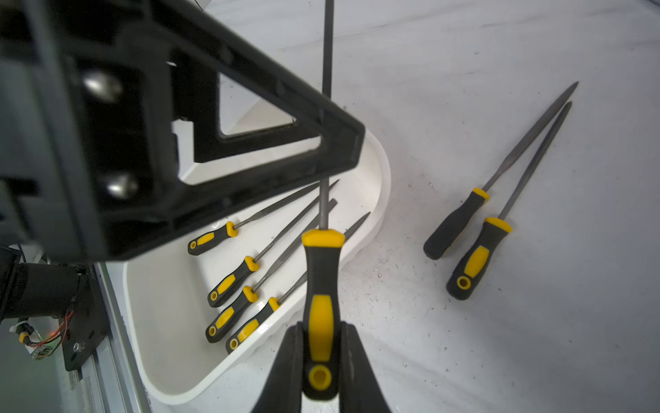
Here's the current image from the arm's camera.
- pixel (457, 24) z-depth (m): 0.25
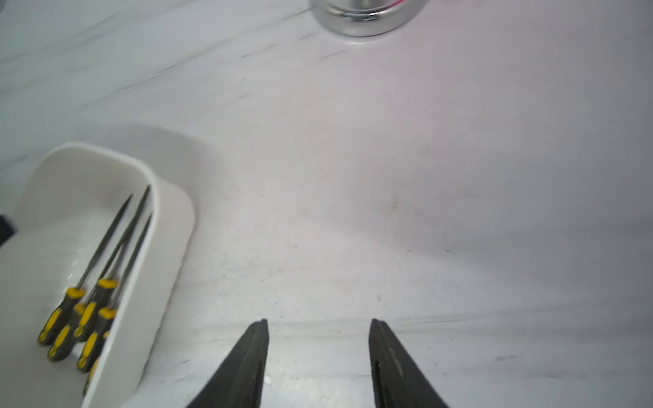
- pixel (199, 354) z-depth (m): 0.24
